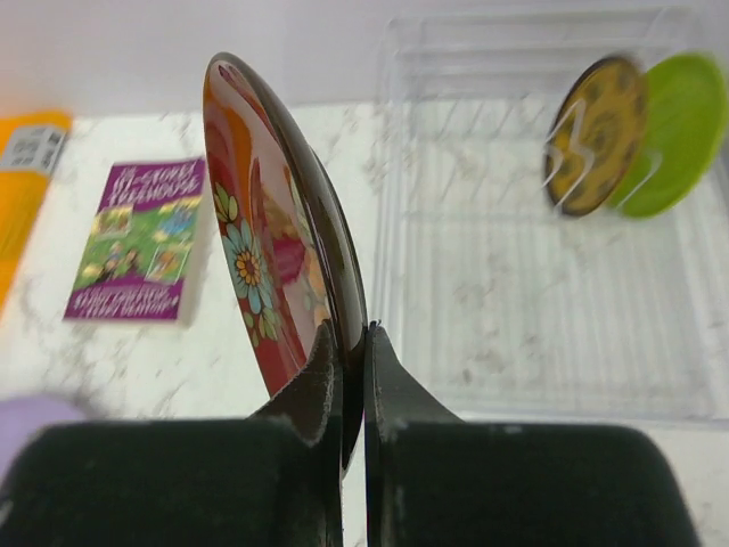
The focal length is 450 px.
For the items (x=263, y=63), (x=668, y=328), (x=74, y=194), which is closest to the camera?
(x=668, y=328)

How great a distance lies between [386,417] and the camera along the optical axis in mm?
76

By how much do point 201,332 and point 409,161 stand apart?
0.993 ft

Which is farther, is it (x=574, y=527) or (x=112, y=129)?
(x=112, y=129)

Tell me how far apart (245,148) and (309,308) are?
0.069 metres

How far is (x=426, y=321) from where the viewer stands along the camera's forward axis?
448mm

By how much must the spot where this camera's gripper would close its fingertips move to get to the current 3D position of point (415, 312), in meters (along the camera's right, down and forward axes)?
(0.055, 0.018, 0.304)

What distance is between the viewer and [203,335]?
0.465m

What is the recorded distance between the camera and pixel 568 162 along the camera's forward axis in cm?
45.8

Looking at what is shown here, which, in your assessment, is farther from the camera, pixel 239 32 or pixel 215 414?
pixel 239 32

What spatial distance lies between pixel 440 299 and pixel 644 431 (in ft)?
0.707

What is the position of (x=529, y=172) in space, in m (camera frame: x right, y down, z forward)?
(0.189, -0.116, 0.504)

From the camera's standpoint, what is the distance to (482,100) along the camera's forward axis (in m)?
0.548

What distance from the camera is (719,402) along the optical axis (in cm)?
39.5

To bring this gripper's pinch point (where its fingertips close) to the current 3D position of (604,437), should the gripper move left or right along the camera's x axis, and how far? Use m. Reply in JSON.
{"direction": "right", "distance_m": 0.020}

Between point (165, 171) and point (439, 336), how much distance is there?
1.198 ft

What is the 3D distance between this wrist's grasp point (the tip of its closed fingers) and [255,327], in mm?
94

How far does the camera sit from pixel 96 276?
0.476 metres

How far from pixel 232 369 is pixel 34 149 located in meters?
0.399

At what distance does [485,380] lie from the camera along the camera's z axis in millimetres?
421

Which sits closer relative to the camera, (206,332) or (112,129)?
(206,332)

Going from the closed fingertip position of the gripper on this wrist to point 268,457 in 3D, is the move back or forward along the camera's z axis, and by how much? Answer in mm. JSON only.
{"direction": "back", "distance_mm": 115}

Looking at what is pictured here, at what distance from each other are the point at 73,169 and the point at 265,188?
526 mm

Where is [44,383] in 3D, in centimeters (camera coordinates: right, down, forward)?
(-33.2, 11.4, 46.0)

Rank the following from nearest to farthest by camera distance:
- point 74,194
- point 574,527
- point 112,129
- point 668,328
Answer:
point 574,527 < point 668,328 < point 74,194 < point 112,129

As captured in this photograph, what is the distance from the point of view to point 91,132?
0.590 m

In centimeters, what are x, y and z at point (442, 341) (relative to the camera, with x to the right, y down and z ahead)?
(7.9, 6.6, 43.9)
